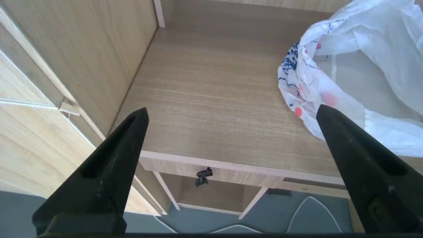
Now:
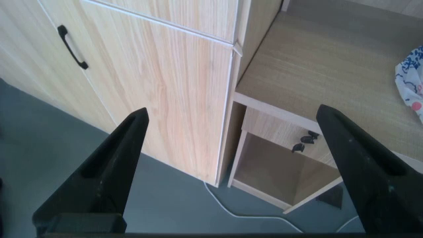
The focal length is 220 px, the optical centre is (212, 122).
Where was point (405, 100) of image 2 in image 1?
[289, 106]
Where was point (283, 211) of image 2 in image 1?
[238, 217]
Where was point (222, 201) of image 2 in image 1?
[175, 227]
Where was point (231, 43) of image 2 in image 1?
[53, 105]
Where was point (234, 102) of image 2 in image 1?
hidden
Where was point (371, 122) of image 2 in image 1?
[259, 140]
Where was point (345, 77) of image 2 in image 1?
[230, 93]
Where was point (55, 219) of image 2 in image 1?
on the gripper
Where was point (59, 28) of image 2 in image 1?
out of view
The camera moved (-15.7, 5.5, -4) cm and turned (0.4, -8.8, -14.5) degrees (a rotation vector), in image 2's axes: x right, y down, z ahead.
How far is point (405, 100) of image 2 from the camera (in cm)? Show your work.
Match in image 1: (289, 106)
Lens distortion: small
Corrected for the turn = (289, 106) rotated by (-0.4, 8.8, 14.5) degrees = (331, 132)
Parallax in x = 331 − 405 = -74 px
Pixels from centre = 331 − 212 = 119 px
Depth = (focal length × move right − pixels from centre × move ahead) / parallax = (220 × (-15.7) − 119 × (-4)) / (-74) = (-3454 − (-476)) / (-74) = -2978 / (-74) = 40.2 cm
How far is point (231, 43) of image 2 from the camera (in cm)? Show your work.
Match in image 1: (53, 105)
Lens distortion: small
Corrected for the turn = (53, 105) rotated by (-0.4, 8.8, 14.5) degrees = (107, 76)
Parallax in x = 107 − 231 = -124 px
Pixels from centre = 107 − 212 = -105 px
Depth = (focal length × move right − pixels from centre × move ahead) / parallax = (220 × (-15.7) − (-105) × (-4)) / (-124) = (-3454 − 420) / (-124) = -3874 / (-124) = 31.2 cm
